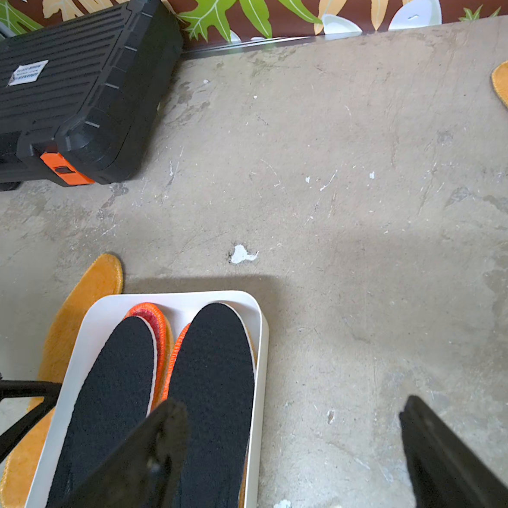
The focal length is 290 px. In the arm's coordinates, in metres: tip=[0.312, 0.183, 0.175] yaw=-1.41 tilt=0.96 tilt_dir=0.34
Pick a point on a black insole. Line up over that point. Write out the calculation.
Black insole: at (211, 381)
Going straight down, the gripper lands at: (339, 411)
Gap right in the image ≈ -0.097 m
Gap up in the image ≈ 0.019 m
Image right, in the arm's axes = (cos(yaw), sin(yaw)) = (cos(-1.41), sin(-1.41)) = (0.160, -0.987)
Image up, in the arm's axes = (-sin(yaw), cos(yaw)) = (0.987, 0.160)
Move = gap right × image right + gap up × image up = -0.097 × (0.160, -0.987) + 0.019 × (0.987, 0.160) = (0.003, 0.099) m
Goal = tip + move = (0.312, 0.183) + (0.003, 0.099) = (0.315, 0.282) m
Length of the move = √(0.003² + 0.099²) = 0.099 m
Lined up to begin with (within 0.02 m)? 0.099 ≥ 0.02, so no
